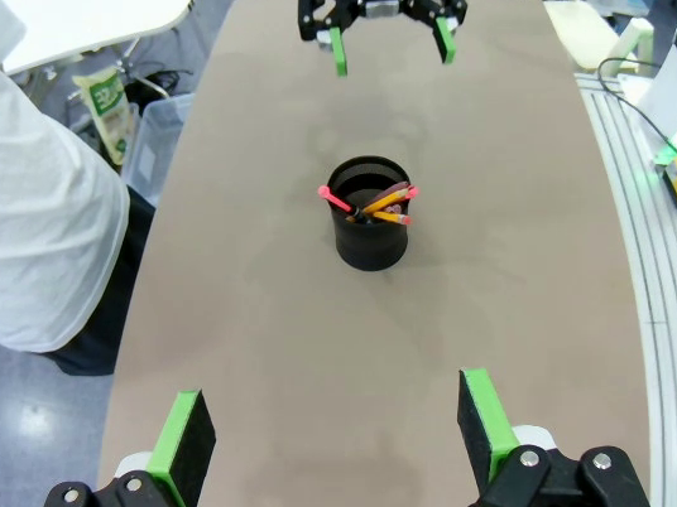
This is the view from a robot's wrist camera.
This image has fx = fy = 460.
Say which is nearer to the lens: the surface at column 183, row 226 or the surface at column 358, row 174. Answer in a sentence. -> That would be the surface at column 358, row 174.
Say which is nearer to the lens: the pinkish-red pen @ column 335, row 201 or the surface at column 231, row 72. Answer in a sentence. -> That would be the pinkish-red pen @ column 335, row 201.
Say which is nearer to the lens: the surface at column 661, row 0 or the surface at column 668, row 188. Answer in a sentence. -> That would be the surface at column 668, row 188.
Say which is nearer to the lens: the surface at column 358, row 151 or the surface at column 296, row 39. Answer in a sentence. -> That would be the surface at column 358, row 151.
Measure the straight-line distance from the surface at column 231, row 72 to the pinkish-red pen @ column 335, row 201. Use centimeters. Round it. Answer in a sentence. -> I get 40 cm.
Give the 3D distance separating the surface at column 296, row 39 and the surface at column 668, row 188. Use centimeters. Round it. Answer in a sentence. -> They're about 70 cm apart.
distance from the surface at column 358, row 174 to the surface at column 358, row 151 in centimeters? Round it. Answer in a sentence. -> It comes to 14 cm.
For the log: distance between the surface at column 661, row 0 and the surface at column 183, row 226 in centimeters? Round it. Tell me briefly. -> Estimated: 344 cm.
